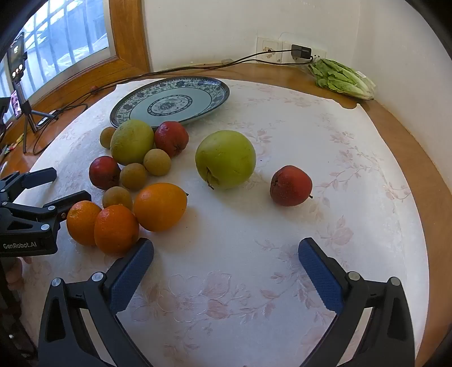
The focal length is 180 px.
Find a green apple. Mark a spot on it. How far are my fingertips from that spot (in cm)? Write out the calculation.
Where the fingertips would meet: pixel (229, 237), depth ~ 12.9 cm
Green apple: pixel (225, 158), depth ~ 11.6 cm
Forward = object depth - fingertip depth = 11.6 - 12.9 = -1.3 cm
Right of the fingertips ~ -0.3 cm
Down from the fingertips ~ -5.7 cm
Total distance = sqrt(forward**2 + right**2 + down**2) = sqrt((-1.3)**2 + (-0.3)**2 + (-5.7)**2) = 5.9 cm
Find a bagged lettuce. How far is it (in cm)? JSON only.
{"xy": [333, 75], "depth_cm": 32.6}
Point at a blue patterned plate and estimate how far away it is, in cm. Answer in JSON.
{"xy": [182, 100], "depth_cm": 23.5}
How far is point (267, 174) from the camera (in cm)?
15.3
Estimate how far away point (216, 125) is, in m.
0.198
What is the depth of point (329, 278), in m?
0.065
